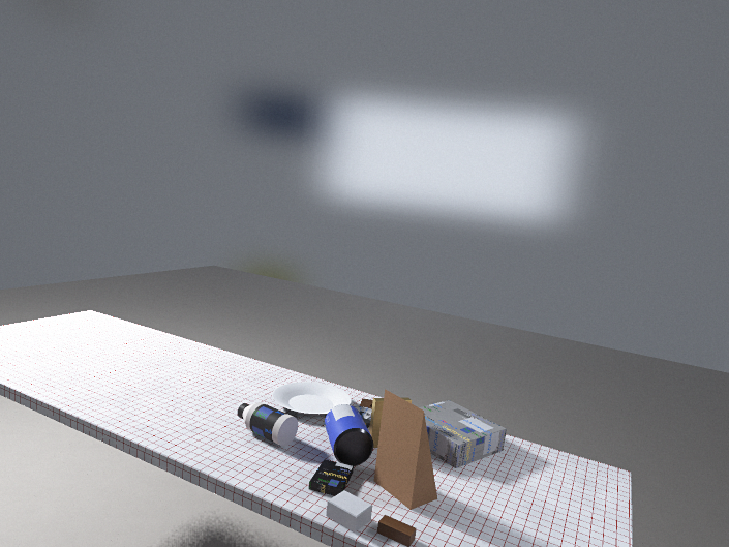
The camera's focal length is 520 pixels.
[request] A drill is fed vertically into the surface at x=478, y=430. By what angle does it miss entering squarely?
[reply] Approx. 0 deg
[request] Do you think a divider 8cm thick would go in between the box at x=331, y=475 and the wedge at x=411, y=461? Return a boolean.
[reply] False
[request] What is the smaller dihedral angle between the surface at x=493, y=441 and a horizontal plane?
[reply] Approx. 90 deg
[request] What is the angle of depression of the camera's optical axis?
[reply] Approx. 9 deg
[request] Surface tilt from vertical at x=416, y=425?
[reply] Approx. 1 deg
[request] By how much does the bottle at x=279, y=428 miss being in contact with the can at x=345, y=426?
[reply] Approx. 5cm
